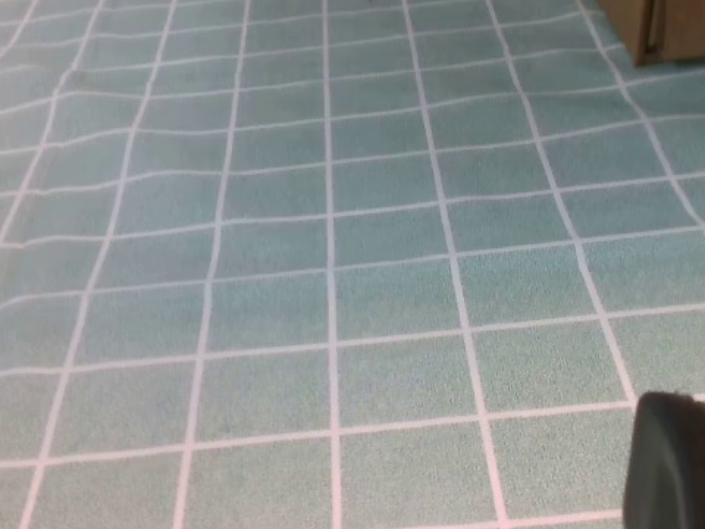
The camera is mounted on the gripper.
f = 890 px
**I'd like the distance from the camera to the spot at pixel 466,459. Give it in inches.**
11.3

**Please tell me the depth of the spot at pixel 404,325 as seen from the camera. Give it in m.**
0.338

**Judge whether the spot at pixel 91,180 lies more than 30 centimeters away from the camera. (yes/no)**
yes

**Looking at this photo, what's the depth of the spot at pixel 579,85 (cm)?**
45.4

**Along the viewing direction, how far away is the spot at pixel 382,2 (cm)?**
56.8

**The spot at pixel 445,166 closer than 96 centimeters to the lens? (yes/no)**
yes

